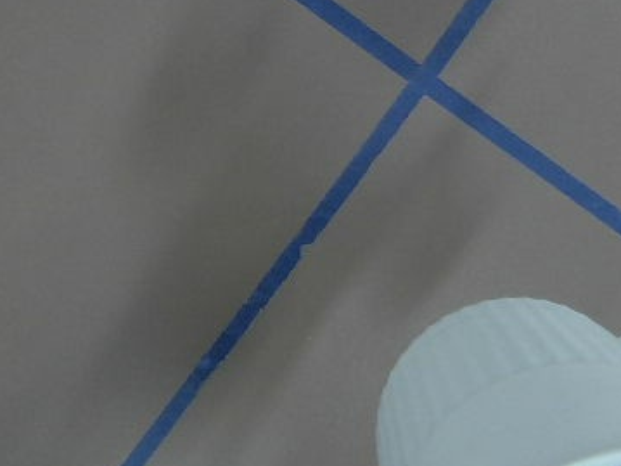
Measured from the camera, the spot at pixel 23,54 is 37.8 centimetres away.
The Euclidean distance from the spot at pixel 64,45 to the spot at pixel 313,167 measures 12.9 centimetres.
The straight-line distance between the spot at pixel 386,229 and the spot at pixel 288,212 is 5.0 centimetres.
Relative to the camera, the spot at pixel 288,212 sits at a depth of 40.0 centimetres.
